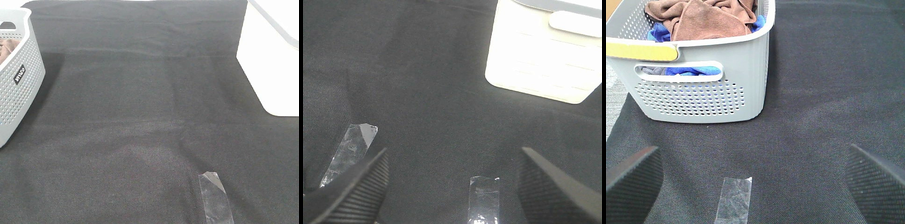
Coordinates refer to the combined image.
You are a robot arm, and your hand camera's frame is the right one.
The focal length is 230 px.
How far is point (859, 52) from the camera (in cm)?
55.1
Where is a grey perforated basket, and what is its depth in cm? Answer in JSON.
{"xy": [699, 98], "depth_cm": 36.4}
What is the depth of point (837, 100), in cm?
46.1
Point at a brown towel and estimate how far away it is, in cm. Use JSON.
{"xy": [699, 18], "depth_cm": 45.2}
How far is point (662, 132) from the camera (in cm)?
42.1
